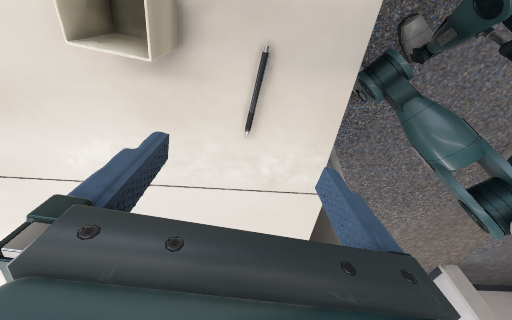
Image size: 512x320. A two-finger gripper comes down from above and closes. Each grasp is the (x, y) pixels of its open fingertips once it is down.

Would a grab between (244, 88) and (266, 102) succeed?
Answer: Yes

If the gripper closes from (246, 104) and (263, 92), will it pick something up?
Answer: No

